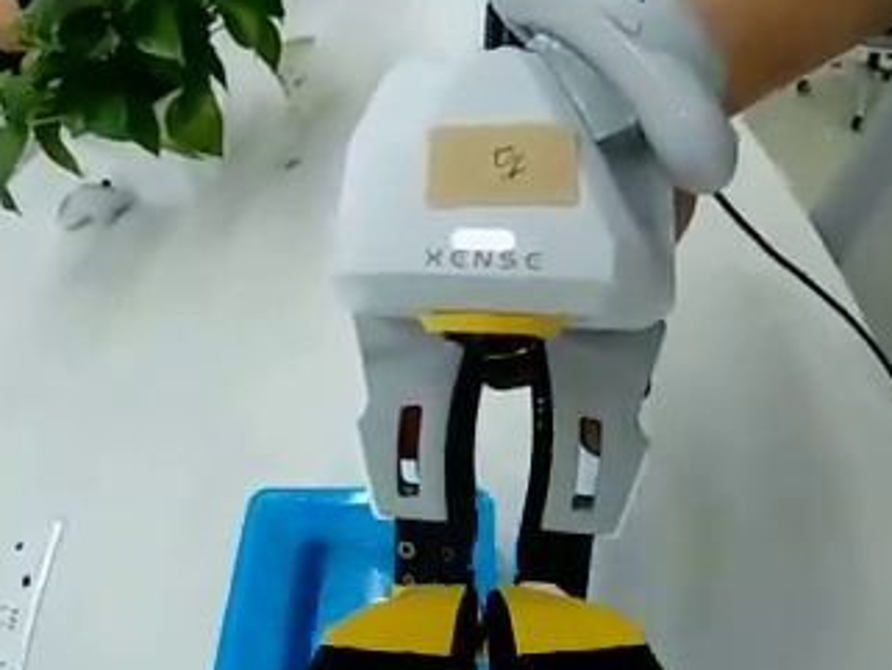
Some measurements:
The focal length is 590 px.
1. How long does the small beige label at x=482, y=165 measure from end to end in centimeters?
2.5cm.
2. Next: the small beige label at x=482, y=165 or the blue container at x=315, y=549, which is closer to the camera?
The small beige label.
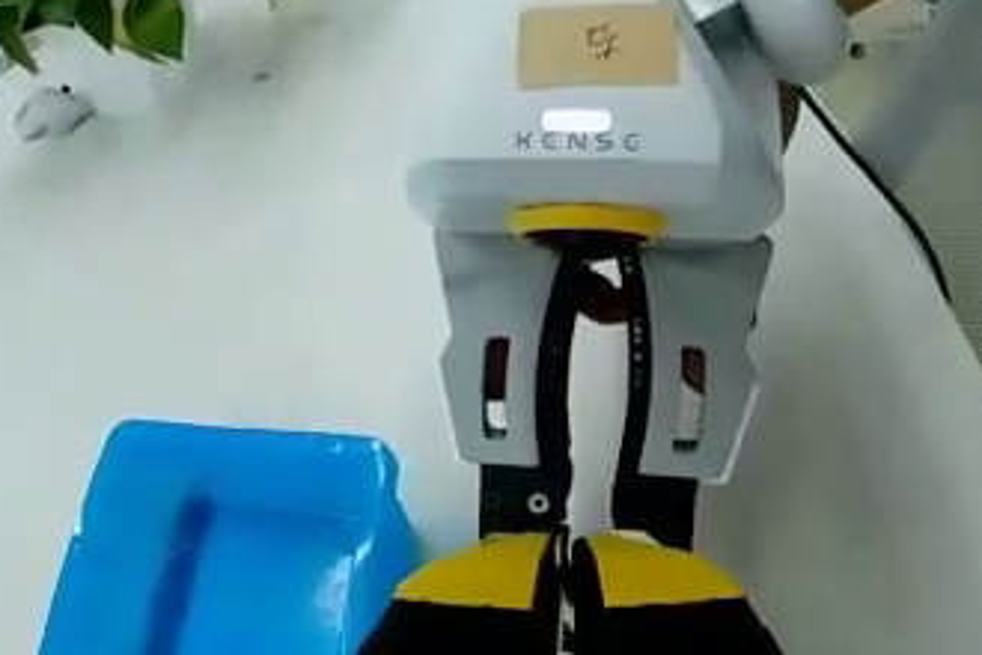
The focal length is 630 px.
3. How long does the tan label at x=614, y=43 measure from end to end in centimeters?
2.5cm.
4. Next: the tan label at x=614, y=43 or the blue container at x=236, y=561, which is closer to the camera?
The tan label.
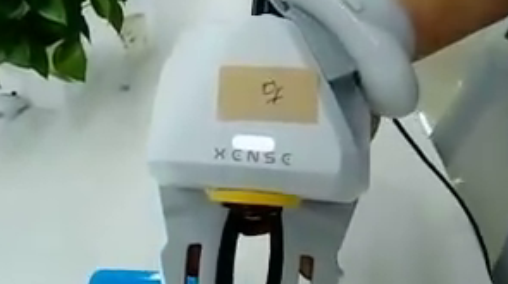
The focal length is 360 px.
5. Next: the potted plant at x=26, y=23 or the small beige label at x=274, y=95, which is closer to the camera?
The small beige label.
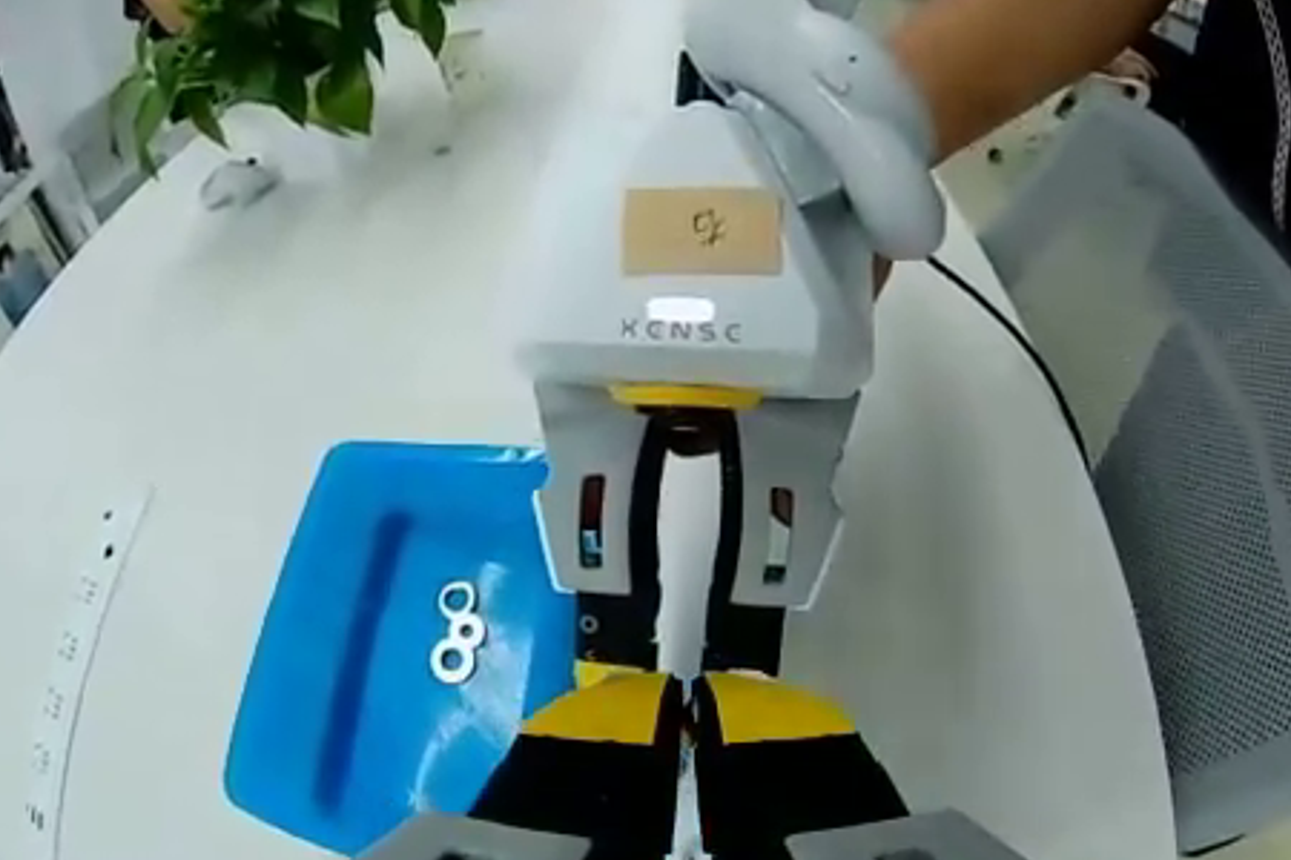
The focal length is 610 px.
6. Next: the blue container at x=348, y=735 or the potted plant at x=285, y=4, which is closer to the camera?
The blue container.
